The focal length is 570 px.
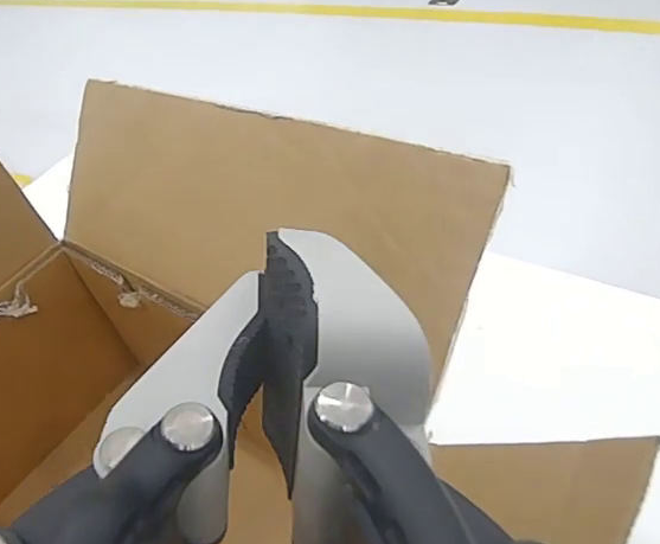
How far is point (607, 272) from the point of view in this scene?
131.2 cm

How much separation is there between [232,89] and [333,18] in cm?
64.9

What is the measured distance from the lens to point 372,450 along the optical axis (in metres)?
0.08

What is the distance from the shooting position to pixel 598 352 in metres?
0.49

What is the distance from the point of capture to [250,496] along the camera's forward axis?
16.43 inches

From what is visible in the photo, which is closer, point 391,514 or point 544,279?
point 391,514

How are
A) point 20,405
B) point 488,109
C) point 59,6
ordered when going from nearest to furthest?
point 20,405
point 488,109
point 59,6

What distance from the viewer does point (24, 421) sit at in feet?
1.42

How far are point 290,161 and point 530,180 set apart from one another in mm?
1400

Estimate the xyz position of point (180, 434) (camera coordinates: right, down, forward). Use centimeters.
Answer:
(-2.3, 2.5, 8.4)

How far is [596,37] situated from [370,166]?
7.021 feet

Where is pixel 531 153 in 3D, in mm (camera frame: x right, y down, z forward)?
(561, -339, 1651)

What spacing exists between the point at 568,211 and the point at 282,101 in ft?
3.62

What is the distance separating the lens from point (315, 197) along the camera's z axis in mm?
287

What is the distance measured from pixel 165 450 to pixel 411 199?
19.8 centimetres

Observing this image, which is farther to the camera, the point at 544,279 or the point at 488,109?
the point at 488,109

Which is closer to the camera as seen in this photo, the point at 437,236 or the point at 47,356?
the point at 437,236

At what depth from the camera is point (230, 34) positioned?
260.0 centimetres

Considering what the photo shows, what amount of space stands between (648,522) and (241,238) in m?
0.33

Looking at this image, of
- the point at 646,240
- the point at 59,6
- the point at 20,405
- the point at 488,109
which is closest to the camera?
the point at 20,405

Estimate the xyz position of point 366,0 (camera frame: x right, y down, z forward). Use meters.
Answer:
(0.155, -1.250, 2.604)

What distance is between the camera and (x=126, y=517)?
74 mm

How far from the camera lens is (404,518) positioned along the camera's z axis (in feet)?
0.24
